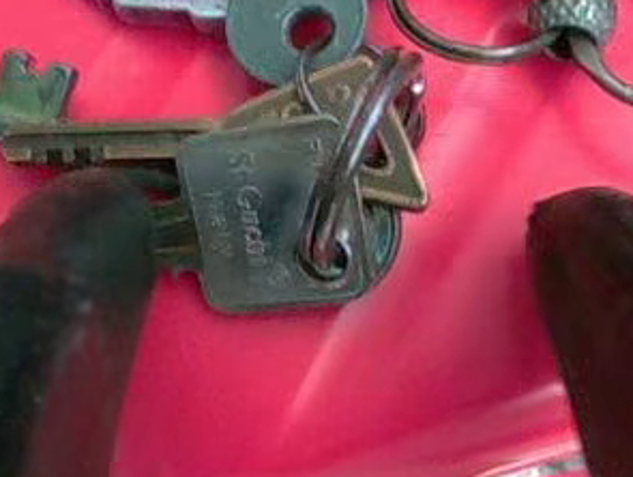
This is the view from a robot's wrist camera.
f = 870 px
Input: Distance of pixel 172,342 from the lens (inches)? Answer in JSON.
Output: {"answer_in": 4.4}
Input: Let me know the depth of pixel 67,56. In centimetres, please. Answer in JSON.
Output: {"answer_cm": 12.3}
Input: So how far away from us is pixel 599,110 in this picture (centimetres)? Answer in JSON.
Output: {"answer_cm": 11.4}
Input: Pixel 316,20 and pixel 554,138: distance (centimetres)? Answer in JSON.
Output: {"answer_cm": 3.5}
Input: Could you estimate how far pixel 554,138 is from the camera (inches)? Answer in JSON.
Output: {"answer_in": 4.5}
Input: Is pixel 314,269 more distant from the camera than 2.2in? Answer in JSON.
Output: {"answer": true}
